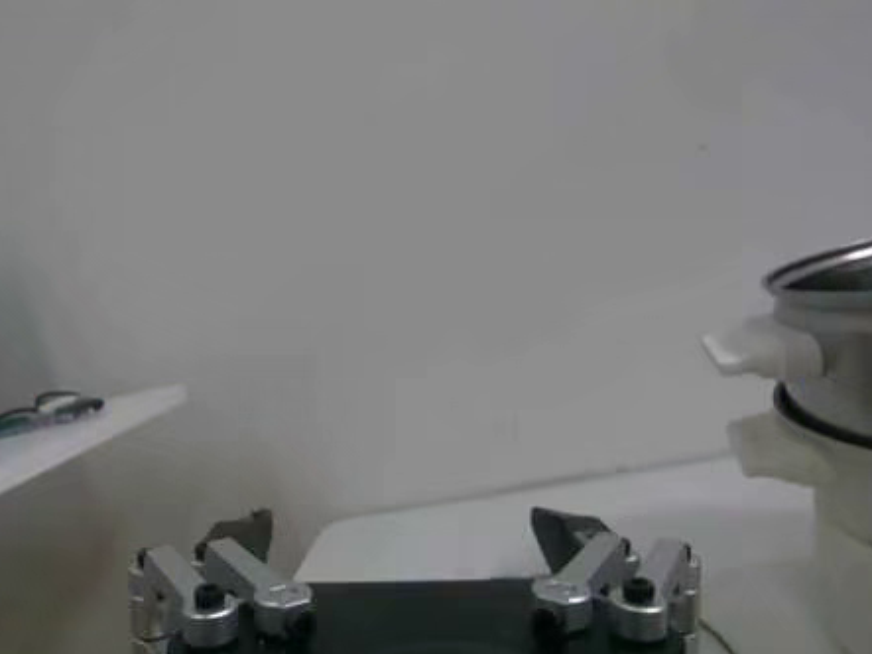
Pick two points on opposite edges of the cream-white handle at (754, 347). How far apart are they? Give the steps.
True size: about 5.9 cm
Endpoints: (705, 347), (819, 347)
Size in pixels = 819 - 705 = 114 px
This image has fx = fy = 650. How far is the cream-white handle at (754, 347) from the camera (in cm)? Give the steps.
Distance = focal length * true size / size in pixels = 650 * 5.9 / 114 = 33.6 cm
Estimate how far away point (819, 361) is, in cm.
31.6
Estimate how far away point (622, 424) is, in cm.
72.3
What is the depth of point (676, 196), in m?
0.66
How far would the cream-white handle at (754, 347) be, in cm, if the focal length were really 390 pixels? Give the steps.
Distance = focal length * true size / size in pixels = 390 * 5.9 / 114 = 20.2 cm
